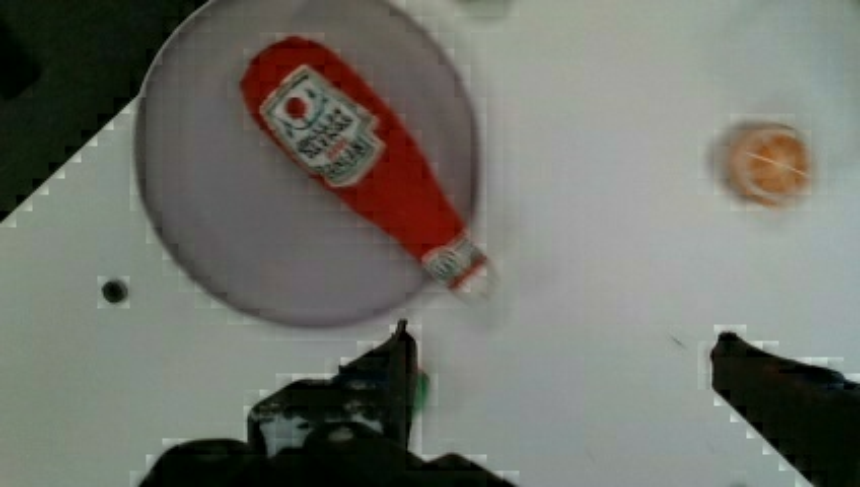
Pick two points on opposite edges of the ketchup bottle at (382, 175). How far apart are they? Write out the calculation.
Real size ≈ 21.4 cm
Edge pixels: (260, 53), (488, 281)
Apparent size = √((488 - 260)² + (281 - 53)²) = 322 px
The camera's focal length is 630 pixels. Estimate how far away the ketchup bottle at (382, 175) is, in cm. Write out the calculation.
Distance = focal length · real size / apparent size = 630 · 21.4 / 322 = 41.9 cm
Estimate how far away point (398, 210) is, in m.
0.409
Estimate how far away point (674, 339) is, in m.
0.443
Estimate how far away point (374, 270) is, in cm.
43.8
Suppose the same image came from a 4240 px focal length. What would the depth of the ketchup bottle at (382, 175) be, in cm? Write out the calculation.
Distance = focal length · real size / apparent size = 4240 · 21.4 / 322 = 281.8 cm
